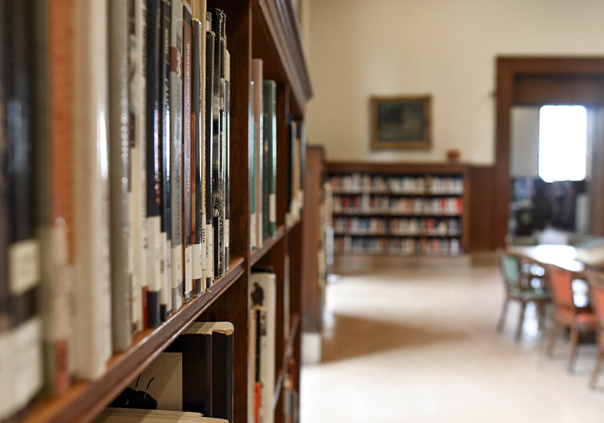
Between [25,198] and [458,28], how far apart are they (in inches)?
410

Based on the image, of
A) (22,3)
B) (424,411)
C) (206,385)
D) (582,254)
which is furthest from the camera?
(582,254)

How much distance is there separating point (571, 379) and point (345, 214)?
594 centimetres

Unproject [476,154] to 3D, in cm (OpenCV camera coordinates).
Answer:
(371, -120, 933)

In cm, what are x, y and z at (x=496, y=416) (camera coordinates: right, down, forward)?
(129, 136, 292)

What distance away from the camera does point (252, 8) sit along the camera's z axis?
85 cm

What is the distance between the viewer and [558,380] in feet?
11.4

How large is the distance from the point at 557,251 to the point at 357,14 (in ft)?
21.1

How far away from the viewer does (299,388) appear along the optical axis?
2.23 m

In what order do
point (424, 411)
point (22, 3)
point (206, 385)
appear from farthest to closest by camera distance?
point (424, 411)
point (206, 385)
point (22, 3)

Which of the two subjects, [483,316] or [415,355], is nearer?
[415,355]

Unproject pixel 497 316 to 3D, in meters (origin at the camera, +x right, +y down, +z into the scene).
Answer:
(2.34, 1.25, 5.23)

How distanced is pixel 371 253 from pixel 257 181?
26.3 ft

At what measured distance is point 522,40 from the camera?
9.30 metres

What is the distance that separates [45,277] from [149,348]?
0.16 metres

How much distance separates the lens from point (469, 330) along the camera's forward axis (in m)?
4.70

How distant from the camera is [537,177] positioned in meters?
13.2

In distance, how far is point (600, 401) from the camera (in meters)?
3.09

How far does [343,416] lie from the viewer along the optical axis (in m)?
2.92

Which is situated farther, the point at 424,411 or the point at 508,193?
the point at 508,193

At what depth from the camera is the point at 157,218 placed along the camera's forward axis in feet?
1.38

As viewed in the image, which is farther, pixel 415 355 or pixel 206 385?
pixel 415 355

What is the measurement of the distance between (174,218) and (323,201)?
13.6 ft
